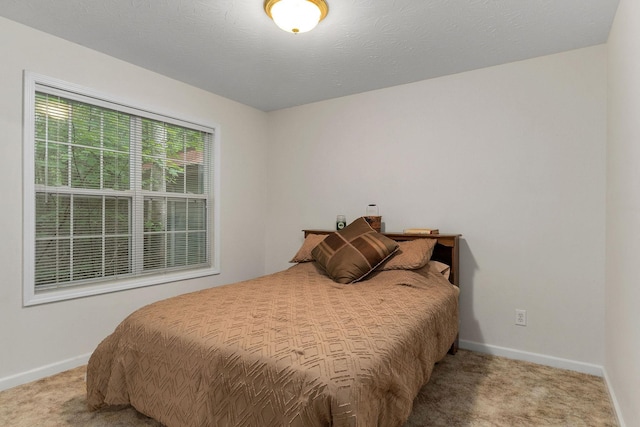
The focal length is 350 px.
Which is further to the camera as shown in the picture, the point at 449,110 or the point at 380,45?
the point at 449,110

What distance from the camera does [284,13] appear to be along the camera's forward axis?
1.97 metres

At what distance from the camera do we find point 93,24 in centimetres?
229

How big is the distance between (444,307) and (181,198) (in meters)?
2.58

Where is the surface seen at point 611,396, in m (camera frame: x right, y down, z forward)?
(1.76, 1.10, 2.11)

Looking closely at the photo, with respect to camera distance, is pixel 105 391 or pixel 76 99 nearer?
pixel 105 391

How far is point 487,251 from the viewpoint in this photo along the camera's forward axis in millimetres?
2889

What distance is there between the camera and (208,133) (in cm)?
365

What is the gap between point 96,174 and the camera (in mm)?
2766

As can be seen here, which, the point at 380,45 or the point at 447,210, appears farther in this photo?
the point at 447,210

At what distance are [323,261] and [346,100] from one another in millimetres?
1778

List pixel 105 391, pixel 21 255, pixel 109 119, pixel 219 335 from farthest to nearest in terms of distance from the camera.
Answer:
pixel 109 119 → pixel 21 255 → pixel 105 391 → pixel 219 335

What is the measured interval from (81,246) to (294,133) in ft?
7.77

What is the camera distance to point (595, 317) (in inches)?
98.2

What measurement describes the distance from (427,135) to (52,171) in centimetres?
300

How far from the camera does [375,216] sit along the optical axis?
3316 mm

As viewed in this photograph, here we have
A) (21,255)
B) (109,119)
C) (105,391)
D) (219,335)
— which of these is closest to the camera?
(219,335)

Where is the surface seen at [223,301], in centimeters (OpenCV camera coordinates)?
(-56, 51, 202)

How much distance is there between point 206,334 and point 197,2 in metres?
1.84

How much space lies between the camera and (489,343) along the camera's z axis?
288 centimetres

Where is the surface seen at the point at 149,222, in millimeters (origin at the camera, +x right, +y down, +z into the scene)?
(-1544, 82, 3172)

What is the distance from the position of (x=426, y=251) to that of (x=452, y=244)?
0.26 m

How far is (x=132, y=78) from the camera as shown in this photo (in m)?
2.92
